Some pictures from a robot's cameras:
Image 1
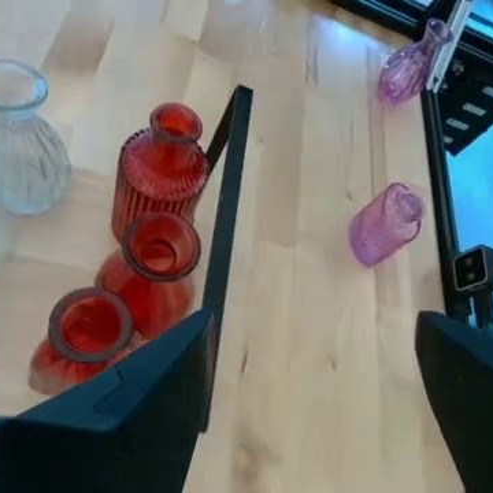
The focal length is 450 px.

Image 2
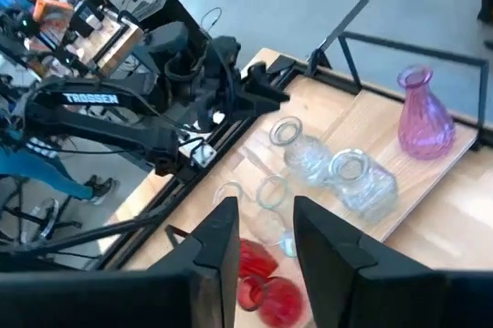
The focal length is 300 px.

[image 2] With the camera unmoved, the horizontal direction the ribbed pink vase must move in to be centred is left.
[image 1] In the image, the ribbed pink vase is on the right.
